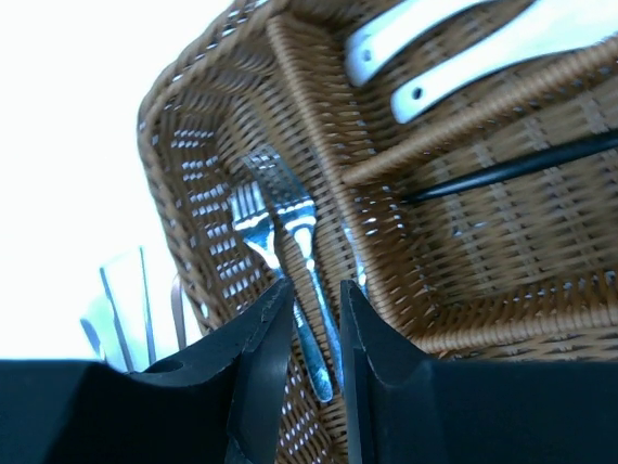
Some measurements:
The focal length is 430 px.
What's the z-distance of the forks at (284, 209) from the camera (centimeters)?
27.5
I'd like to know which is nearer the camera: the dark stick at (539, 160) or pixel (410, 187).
dark stick at (539, 160)
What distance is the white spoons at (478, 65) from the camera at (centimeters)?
19.3
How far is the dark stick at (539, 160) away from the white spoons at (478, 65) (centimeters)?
5.3
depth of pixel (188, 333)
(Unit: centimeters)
37.4
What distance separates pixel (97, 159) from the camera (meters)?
0.408
